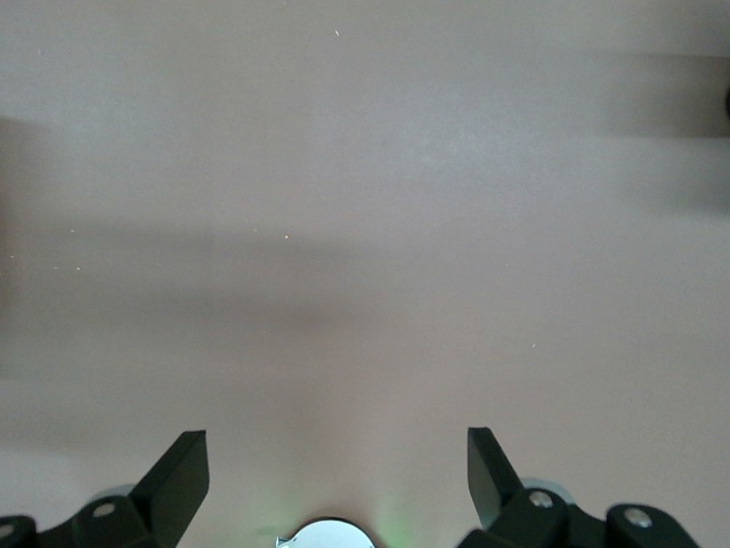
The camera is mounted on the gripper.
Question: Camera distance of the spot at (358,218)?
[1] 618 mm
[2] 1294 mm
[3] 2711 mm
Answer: 1

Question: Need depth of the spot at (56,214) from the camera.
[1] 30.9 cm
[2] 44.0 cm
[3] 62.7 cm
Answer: 3

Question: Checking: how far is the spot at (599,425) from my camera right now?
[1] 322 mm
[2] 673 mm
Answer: 2

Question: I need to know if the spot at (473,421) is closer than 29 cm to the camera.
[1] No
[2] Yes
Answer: 1

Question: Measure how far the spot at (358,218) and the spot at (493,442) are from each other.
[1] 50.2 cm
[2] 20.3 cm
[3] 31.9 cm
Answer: 1

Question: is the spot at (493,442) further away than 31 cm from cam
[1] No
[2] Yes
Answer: 1

